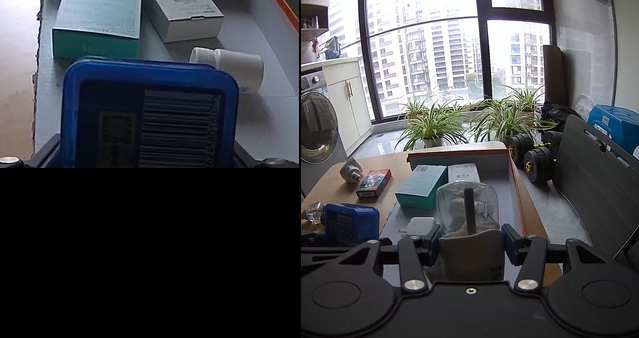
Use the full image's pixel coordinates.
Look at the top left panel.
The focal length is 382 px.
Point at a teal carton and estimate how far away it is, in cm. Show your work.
Position in the image: (99, 19)
Opposite edges: (57, 13), (140, 20)
Size in the image = √((140 - 57)² + (20 - 13)²) = 83 px
Real size ≈ 6.9 cm
Distance from the camera = focal length · real size / size in the image = 382 · 6.9 / 83 = 31.8 cm
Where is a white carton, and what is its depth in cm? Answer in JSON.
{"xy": [183, 9], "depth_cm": 34.6}
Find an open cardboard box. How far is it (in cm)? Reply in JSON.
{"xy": [288, 17], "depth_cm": 34.2}
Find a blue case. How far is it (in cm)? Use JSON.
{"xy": [145, 152], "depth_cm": 11.6}
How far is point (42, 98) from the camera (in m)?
0.279
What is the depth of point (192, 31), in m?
0.348
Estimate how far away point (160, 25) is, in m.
0.346
